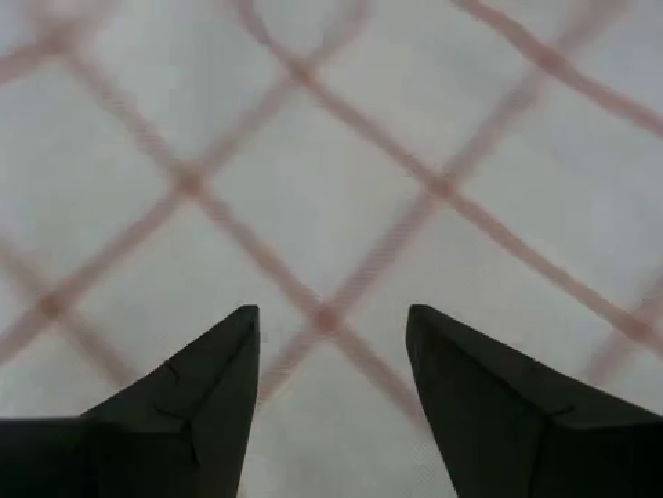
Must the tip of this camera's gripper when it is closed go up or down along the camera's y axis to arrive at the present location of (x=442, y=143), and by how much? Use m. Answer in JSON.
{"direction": "up", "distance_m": 0.054}

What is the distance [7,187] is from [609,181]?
0.699ft

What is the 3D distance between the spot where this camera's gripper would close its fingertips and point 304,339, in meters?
0.033

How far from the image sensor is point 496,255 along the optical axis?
0.457 ft

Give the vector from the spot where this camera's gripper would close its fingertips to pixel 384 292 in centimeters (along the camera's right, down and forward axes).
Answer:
(1.3, -0.6, 3.0)

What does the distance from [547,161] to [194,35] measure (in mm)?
137

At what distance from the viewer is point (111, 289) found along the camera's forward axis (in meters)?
0.153

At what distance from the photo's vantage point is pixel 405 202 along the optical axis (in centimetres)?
14.6

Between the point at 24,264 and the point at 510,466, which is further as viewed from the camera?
the point at 24,264

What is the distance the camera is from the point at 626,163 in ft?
0.465

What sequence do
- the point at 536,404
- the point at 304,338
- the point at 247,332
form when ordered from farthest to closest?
the point at 304,338 > the point at 247,332 > the point at 536,404

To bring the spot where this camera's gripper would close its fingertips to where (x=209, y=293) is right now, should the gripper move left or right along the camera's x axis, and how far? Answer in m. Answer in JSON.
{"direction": "left", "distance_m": 0.044}

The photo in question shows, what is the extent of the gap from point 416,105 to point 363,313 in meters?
0.073

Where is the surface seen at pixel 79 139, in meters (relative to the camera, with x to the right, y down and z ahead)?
(-0.099, -0.043, 0.168)

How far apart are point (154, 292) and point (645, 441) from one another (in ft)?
0.458

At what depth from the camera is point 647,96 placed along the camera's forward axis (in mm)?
147

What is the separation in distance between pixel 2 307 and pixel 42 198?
43 millimetres

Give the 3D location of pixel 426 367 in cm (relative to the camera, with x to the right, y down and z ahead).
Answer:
(2.0, 2.5, 9.7)

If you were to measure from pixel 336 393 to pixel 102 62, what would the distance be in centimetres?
15.6

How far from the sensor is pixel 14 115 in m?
0.174

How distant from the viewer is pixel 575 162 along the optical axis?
5.66 inches

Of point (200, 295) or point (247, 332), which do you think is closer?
point (247, 332)

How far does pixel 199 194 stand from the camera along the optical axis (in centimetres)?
15.7

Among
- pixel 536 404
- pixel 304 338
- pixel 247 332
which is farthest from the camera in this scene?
pixel 304 338

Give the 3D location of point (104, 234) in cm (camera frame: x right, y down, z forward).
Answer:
(-8.3, -0.5, 15.8)

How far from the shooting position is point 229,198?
0.506 ft
